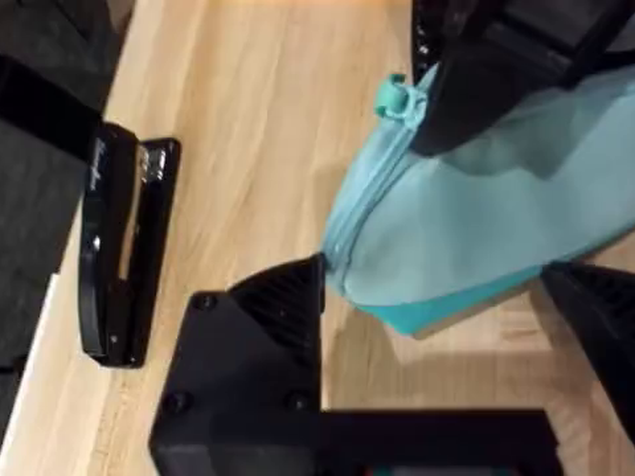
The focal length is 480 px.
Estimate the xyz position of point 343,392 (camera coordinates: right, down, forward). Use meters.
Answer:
(0.016, 0.095, 0.295)

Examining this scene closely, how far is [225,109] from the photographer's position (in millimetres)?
403

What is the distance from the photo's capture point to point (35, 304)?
1.67m

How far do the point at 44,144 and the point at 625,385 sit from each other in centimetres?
216.0

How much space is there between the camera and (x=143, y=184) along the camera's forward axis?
39.1 cm

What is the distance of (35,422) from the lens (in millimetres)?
391

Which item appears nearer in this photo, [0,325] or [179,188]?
[179,188]

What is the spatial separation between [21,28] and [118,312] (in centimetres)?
247.3

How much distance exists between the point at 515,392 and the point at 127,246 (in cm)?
28.2

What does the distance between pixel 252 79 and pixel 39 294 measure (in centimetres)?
159.5

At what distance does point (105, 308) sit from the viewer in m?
0.34

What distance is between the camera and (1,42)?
228.9 cm

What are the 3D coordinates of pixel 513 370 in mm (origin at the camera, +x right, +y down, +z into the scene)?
(107, 73, 260)

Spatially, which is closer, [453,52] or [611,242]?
[453,52]

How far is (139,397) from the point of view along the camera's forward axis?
355 millimetres

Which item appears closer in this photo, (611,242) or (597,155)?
(597,155)

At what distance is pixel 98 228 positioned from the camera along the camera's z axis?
0.34 metres

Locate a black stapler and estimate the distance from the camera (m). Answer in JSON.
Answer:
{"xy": [119, 245], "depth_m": 0.357}
